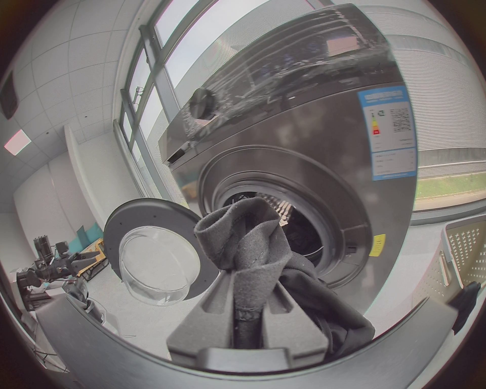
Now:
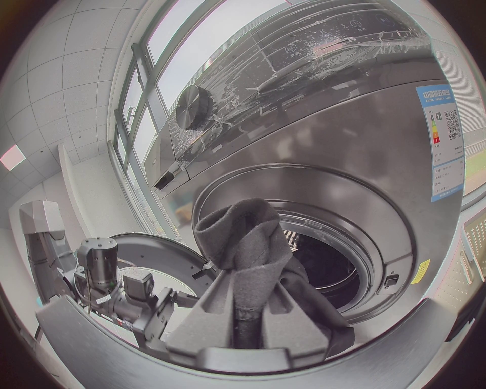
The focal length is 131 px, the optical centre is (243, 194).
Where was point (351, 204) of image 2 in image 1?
[307, 176]
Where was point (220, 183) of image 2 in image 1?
[220, 158]
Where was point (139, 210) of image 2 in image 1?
[144, 187]
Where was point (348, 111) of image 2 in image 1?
[301, 112]
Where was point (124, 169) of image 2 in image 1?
[130, 147]
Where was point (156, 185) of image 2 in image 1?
[169, 160]
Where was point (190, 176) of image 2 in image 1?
[198, 152]
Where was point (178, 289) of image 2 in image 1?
[182, 247]
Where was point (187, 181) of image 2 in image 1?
[195, 156]
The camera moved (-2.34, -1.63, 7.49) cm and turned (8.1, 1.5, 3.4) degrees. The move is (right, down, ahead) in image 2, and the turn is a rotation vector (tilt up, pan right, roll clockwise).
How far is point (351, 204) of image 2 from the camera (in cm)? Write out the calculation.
Match in image 1: (307, 176)
Lens distortion: too large to triangulate
Depth ~ 11.4 cm
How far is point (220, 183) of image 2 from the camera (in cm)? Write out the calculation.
Match in image 1: (220, 158)
Lens distortion: small
With the camera's turn undone = (220, 158) rotated by (-8.1, -1.5, -3.4) degrees = (216, 179)
Disparity in x = 216 - 220 = -4 px, too small to triangulate
Depth ~ 19.0 cm
